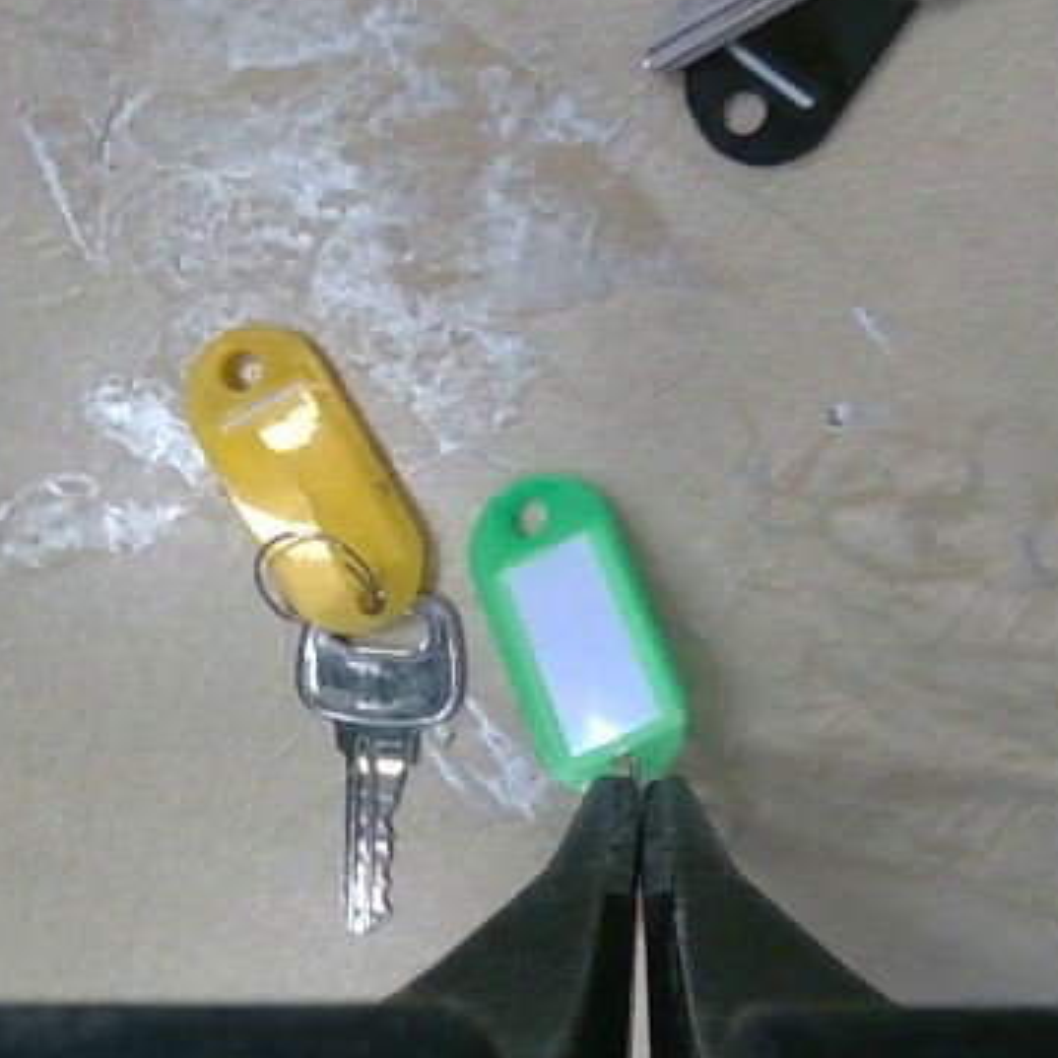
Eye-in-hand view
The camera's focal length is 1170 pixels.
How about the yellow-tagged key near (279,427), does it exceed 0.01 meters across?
yes
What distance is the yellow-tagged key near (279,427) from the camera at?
I'd say 0.170 meters.
